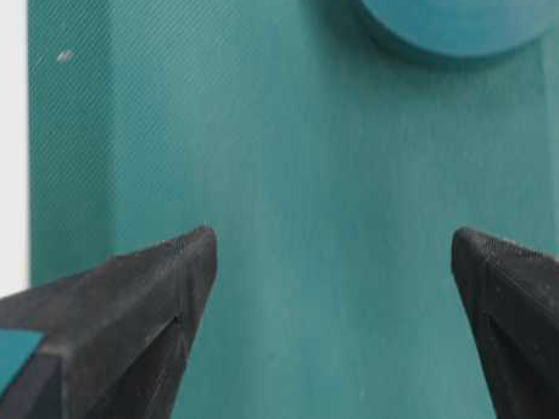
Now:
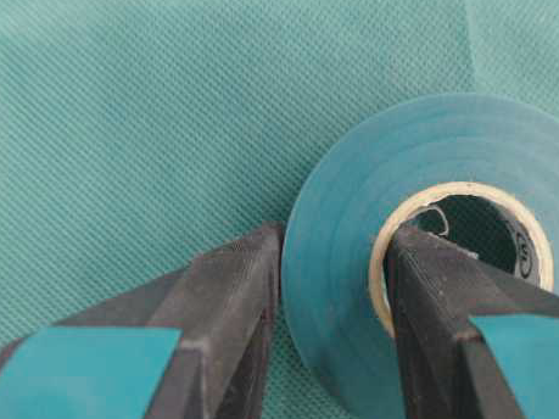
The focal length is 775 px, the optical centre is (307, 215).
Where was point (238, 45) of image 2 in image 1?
out of view
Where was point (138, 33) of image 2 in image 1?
out of view
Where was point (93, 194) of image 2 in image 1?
out of view
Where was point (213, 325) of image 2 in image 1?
on the gripper
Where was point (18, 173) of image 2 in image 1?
out of view
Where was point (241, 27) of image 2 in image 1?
out of view
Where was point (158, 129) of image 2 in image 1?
out of view
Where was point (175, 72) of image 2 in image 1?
out of view
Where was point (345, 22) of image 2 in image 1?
out of view
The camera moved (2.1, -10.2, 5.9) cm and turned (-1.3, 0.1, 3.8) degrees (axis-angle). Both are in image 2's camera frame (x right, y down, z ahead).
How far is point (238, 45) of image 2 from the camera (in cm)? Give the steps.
In image 1: out of view, so can't triangulate
Estimated depth ~ 17.7 cm
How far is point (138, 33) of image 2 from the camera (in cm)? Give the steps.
In image 1: out of view, so can't triangulate
Estimated depth ~ 17.8 cm
